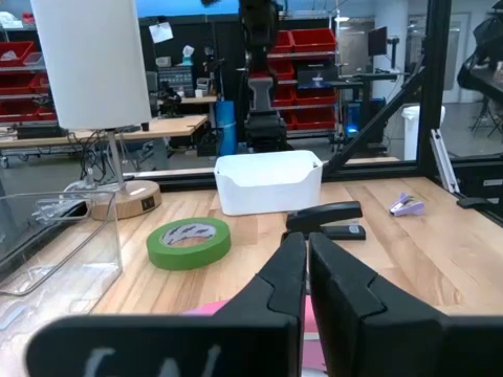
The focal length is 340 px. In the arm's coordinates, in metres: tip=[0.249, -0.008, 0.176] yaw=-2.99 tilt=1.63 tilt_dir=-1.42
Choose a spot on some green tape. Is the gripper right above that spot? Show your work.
Green tape: at (171, 257)
Going straight down, the gripper lands: below the image
Error right in the image ≈ -0.157 m
Error up in the image ≈ 0.307 m
Image right, in the arm's axes = (cos(yaw), sin(yaw)) = (cos(-2.99), sin(-2.99)) = (-0.989, -0.151)
Image up, in the arm's axes = (-sin(yaw), cos(yaw)) = (0.151, -0.989)
Move = error right × image right + error up × image up = -0.157 × (-0.989, -0.151) + 0.307 × (0.151, -0.989) = (0.202, -0.280) m
Target = tip + move = (0.249, -0.008) + (0.202, -0.280) = (0.451, -0.288) m
Distance to move = √(0.202² + (-0.280)²) = 0.345 m
Lined up (within 0.02 m)? 0.345 ≥ 0.02, so no
